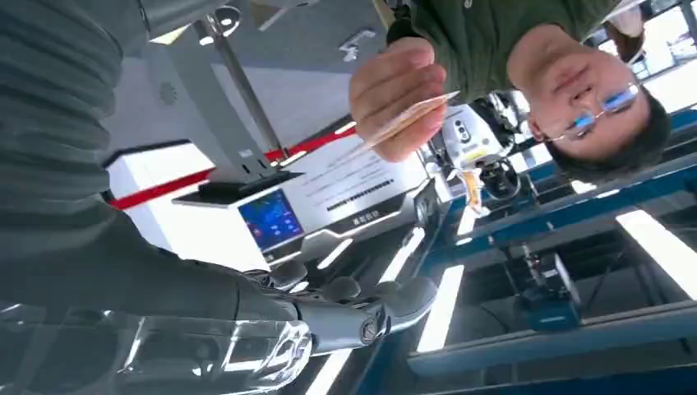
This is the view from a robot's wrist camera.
<question>Work out how far the point at (241, 262) is from the camera's viewpoint. I need it in feet. Format: JSON</question>
<answer>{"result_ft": 11.5}</answer>
<question>Which is farther away in this picture, the point at (343, 18) or the point at (302, 209)? Format: JSON</question>
<answer>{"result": "point at (302, 209)"}</answer>
<question>Guess how far the point at (150, 174) is from the lens. I need it in feet. Format: JSON</question>
<answer>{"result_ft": 10.6}</answer>
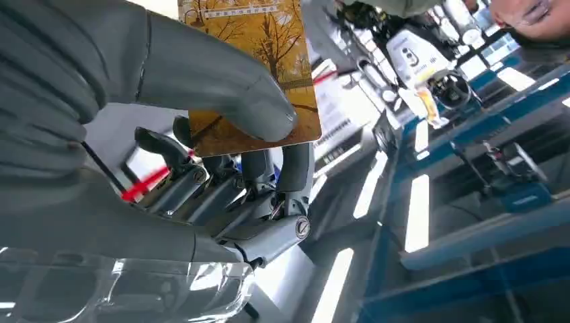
<question>Work out how far the point at (267, 282) is from the camera's viewpoint. I need it in feet. Format: JSON</question>
<answer>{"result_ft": 10.8}</answer>
<question>Which is farther away in this picture, the point at (317, 42) or the point at (369, 305)? Format: JSON</question>
<answer>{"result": "point at (317, 42)"}</answer>
<question>Guess how far the point at (425, 263) is from the lens. I need it in feet. Format: JSON</question>
<answer>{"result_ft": 7.8}</answer>
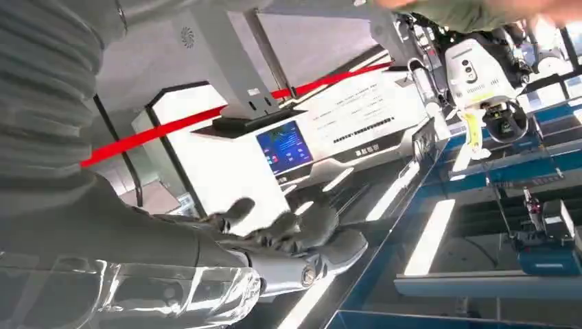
<question>Work out how far the point at (195, 175) is from the camera's viewpoint. I need it in feet. Format: JSON</question>
<answer>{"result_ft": 10.7}</answer>
<question>Which is farther away in this picture, the point at (483, 69) or the point at (213, 133)? Format: JSON</question>
<answer>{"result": "point at (483, 69)"}</answer>
<question>Guess how far the point at (270, 215) is from the lens. I need it in feet. Format: JSON</question>
<answer>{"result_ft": 11.7}</answer>
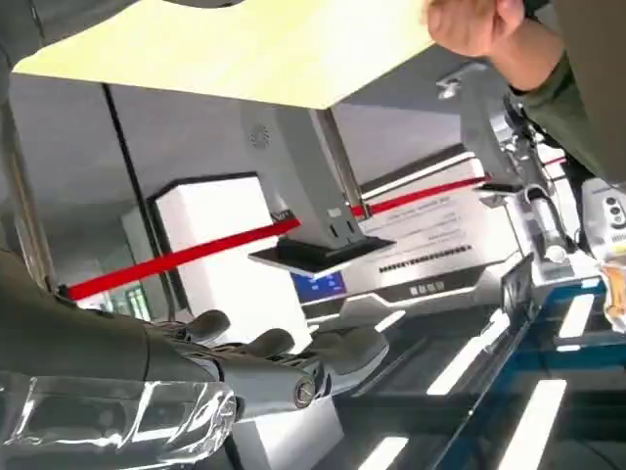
<question>Work out how far the point at (601, 211) is from the camera's viewpoint. I need it in feet. Format: JSON</question>
<answer>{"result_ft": 5.7}</answer>
<question>Which is farther away in this picture, the point at (486, 255) or the point at (156, 66)? Format: JSON</question>
<answer>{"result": "point at (486, 255)"}</answer>
<question>Guess how far the point at (258, 93) is from the lens. I need it in feet. Format: JSON</question>
<answer>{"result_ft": 1.9}</answer>
